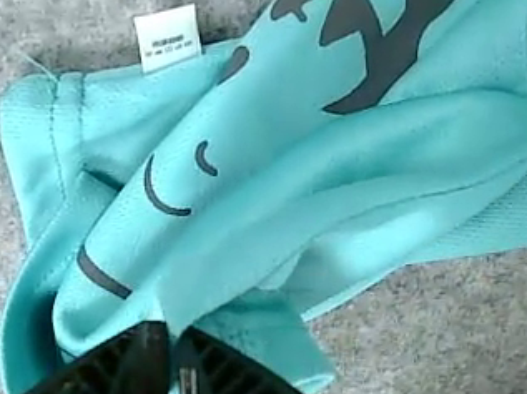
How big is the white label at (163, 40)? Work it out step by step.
Physical size ≈ 1.5 cm
Edges: (138, 46), (198, 32)
Apparent size = √((198 − 138)² + (46 − 32)²) = 62 px
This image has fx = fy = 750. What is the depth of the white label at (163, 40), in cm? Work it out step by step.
Depth = focal length × physical size ÷ apparent size = 750 × 1.5 ÷ 62 = 18.1 cm
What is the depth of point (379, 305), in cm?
21.7
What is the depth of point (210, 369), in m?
0.121
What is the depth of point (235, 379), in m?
0.116
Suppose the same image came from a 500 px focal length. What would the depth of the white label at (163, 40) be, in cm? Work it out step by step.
Depth = focal length × physical size ÷ apparent size = 500 × 1.5 ÷ 62 = 12.1 cm
